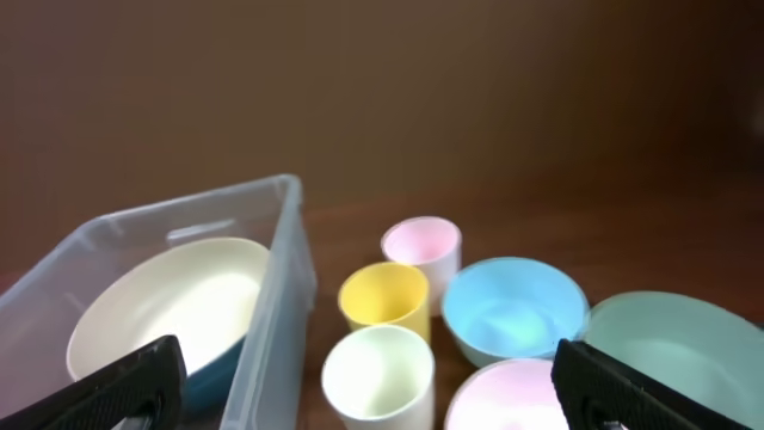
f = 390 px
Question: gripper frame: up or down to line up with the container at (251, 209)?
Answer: down

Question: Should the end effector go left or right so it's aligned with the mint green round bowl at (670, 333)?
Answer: right

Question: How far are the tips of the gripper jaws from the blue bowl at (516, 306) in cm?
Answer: about 32.7 cm

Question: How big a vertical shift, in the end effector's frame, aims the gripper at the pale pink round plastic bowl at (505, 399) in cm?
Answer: down: 17.4 cm

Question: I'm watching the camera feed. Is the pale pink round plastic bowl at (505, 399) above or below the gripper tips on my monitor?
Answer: below

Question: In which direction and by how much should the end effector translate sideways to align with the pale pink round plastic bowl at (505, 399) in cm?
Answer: right: 9.4 cm

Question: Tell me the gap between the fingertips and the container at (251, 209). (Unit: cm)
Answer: about 40.5 cm

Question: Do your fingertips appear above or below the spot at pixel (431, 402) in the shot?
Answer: above

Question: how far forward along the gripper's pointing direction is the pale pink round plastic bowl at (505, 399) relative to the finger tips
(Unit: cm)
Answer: about 13.3 cm

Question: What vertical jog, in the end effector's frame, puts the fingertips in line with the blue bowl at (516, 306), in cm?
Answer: down: 17.3 cm

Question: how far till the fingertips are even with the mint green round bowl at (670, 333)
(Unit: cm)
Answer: about 17.6 cm

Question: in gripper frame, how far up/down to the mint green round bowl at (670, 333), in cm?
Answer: down: 14.9 cm

